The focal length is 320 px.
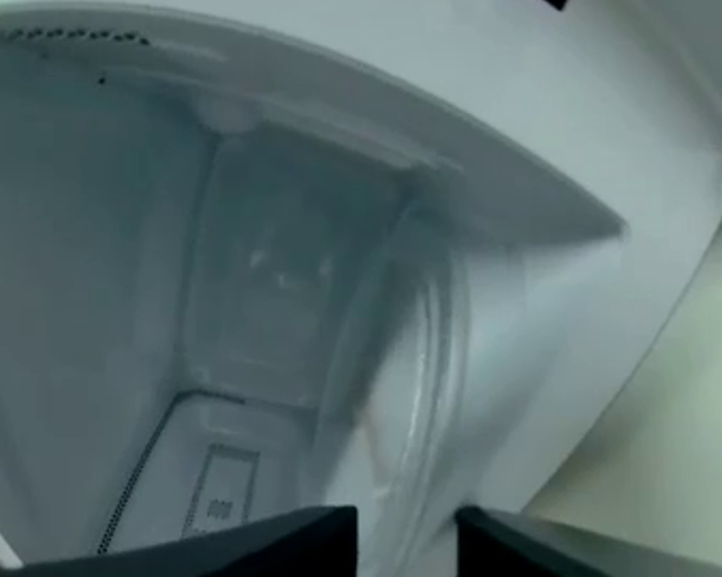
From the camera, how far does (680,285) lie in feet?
0.203

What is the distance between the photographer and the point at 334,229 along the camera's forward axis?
32.9 centimetres

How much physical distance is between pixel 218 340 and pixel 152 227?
16.3 centimetres

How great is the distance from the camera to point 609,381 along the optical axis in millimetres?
67

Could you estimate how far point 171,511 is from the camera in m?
0.223

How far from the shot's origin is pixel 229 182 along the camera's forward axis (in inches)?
11.93

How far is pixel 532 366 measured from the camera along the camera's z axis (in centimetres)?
7.6

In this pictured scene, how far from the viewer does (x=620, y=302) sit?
6.2 centimetres

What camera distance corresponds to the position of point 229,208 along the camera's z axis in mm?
312

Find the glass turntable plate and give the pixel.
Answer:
(430, 375)

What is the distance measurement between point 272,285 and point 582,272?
31.4 cm

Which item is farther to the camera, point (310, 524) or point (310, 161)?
point (310, 161)

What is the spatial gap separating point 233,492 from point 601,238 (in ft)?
1.139

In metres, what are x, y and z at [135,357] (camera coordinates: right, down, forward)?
(-0.191, 0.051, 0.245)

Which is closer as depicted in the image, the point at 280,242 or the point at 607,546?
the point at 607,546

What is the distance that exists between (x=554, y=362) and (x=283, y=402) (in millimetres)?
359

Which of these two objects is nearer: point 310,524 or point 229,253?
point 310,524

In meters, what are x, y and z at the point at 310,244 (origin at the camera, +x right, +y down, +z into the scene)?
(-0.051, -0.045, 0.333)
